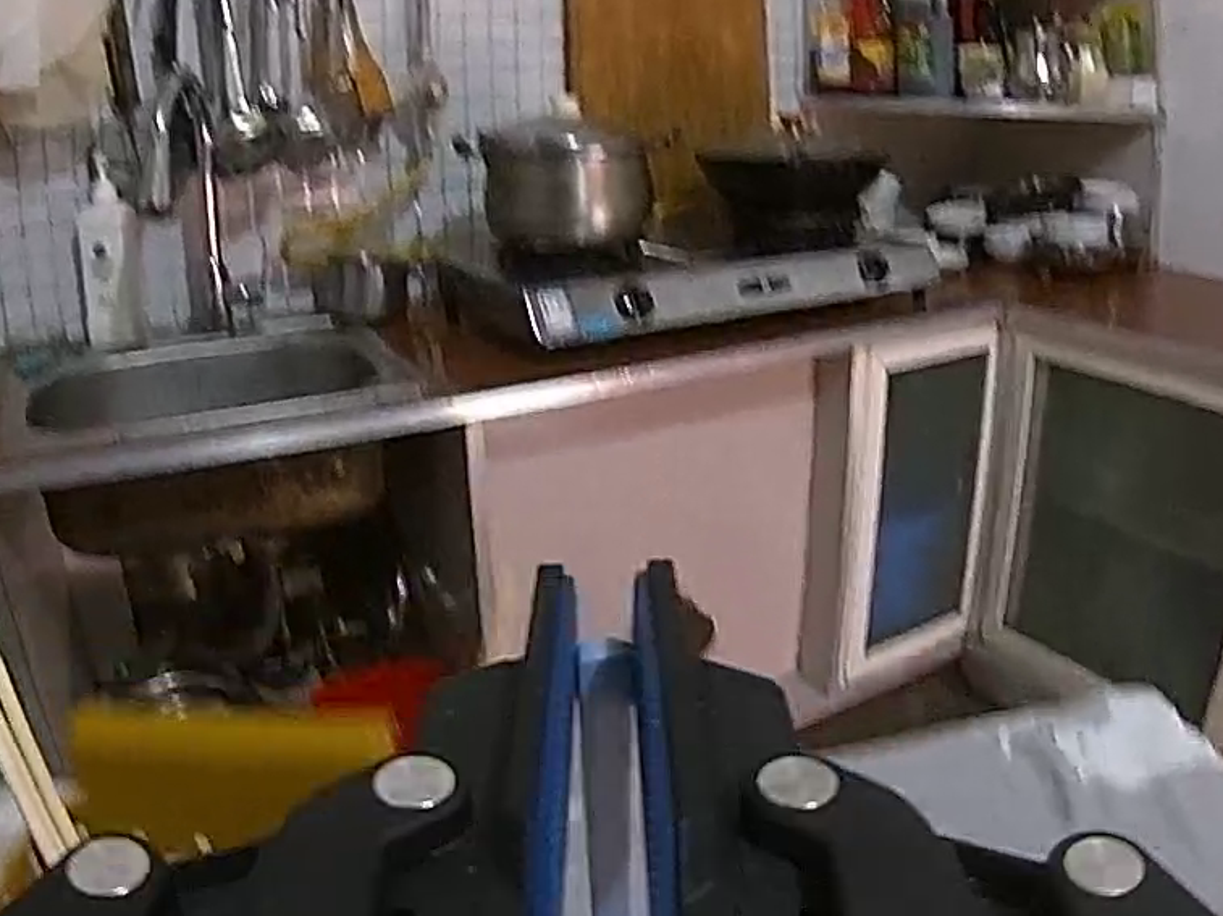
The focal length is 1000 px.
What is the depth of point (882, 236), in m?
1.613
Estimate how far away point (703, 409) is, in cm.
135.4
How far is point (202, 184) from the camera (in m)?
1.391
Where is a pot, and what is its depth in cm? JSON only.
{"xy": [563, 176], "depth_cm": 134.1}
